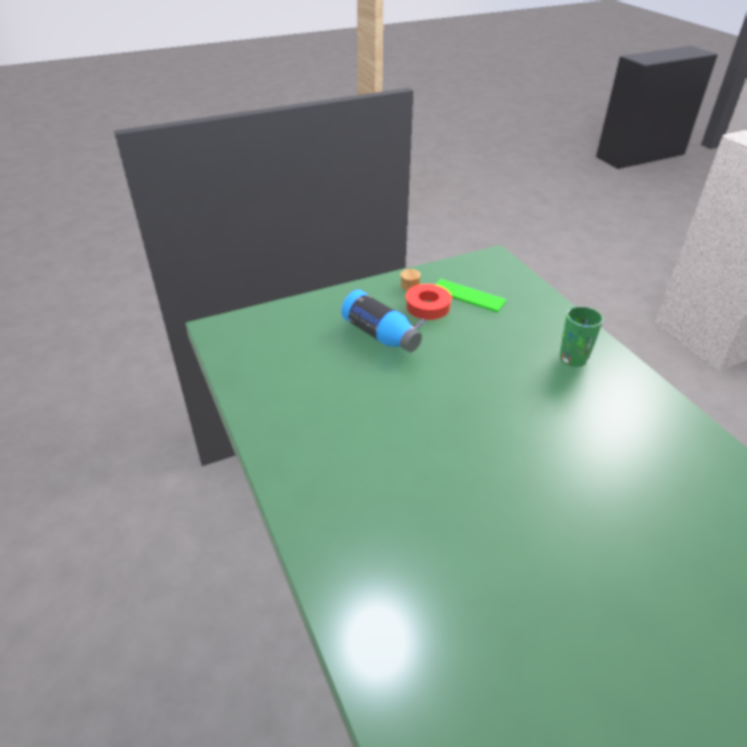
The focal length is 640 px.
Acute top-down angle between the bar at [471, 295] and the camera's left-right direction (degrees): 31 deg
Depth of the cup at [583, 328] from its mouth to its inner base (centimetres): 6.8 centimetres
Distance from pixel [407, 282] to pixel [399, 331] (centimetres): 15.3 centimetres
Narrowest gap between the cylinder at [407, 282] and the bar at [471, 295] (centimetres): 2.0 centimetres
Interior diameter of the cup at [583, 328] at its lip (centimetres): 4.3 centimetres
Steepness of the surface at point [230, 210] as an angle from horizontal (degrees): 90 deg
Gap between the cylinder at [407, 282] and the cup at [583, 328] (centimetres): 24.1 centimetres
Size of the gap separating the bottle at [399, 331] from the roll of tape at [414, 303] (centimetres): 4.4 centimetres
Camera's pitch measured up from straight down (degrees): 49 deg
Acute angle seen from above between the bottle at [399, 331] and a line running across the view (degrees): 46 deg
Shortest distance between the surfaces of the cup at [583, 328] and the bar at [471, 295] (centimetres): 11.6 centimetres
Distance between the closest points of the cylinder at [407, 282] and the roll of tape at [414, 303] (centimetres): 1.3 centimetres
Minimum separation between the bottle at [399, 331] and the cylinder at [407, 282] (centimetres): 8.4 centimetres
